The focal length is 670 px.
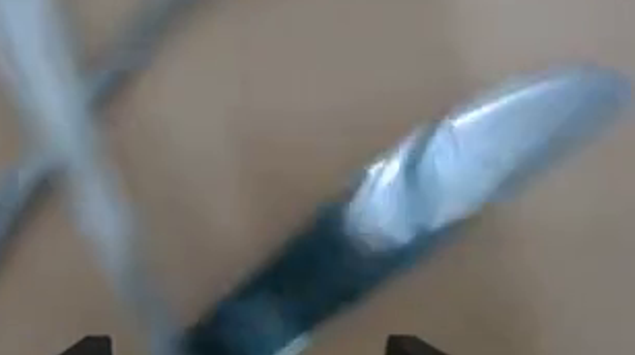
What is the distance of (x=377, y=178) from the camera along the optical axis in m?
0.136

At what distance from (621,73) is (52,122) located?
109mm

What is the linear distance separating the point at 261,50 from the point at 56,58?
0.042m

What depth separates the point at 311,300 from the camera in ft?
0.439

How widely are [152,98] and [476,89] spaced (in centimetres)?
6.3

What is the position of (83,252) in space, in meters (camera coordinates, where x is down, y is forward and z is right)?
(0.015, 0.132, -0.048)

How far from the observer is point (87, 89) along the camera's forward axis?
132 mm

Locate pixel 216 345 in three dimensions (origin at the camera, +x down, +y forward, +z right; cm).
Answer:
(3.4, 13.2, -2.1)

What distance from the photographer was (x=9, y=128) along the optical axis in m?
0.131

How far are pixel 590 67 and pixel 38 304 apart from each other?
0.385 feet

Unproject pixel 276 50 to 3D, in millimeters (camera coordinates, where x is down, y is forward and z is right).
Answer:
(-25, 135, -9)

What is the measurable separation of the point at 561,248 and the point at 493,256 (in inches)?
0.50

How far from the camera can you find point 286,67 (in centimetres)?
13.5

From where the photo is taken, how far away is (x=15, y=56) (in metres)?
0.132

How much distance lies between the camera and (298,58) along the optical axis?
13.6 cm

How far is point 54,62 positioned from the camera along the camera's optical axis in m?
0.132

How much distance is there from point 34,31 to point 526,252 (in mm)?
107

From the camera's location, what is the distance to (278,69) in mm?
135
